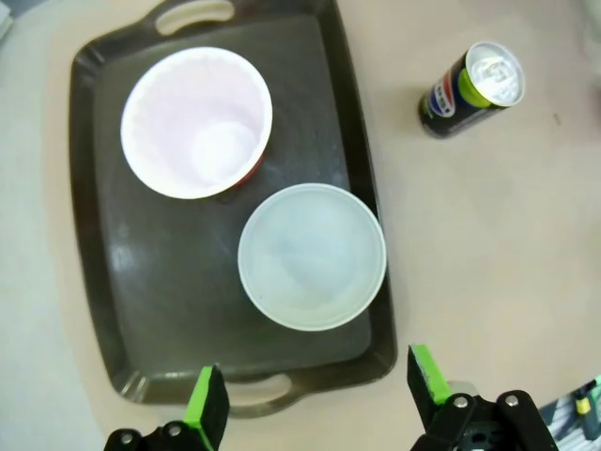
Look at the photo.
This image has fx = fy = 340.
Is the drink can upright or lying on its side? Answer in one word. Upright
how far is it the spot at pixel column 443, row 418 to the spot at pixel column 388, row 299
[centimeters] Around 24.2 cm.
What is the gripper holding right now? The gripper is not holding anything.
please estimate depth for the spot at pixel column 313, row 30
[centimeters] 29.6 cm from the camera.
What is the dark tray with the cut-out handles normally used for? It is normally used for carrying food, drinks or dishes.
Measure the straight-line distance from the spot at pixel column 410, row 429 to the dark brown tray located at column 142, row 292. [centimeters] Approximately 34.0 cm.
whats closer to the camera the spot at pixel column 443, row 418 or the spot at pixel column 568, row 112 The spot at pixel column 443, row 418.
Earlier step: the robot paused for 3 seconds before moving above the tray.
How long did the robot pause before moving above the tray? The robot paused for 3 seconds.
